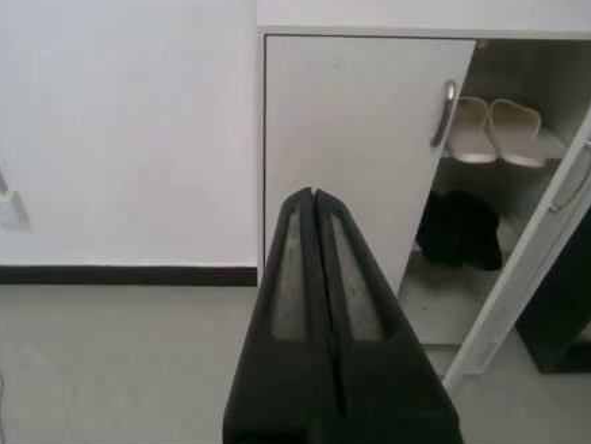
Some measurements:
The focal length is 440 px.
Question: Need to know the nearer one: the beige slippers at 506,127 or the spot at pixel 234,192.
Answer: The beige slippers at 506,127

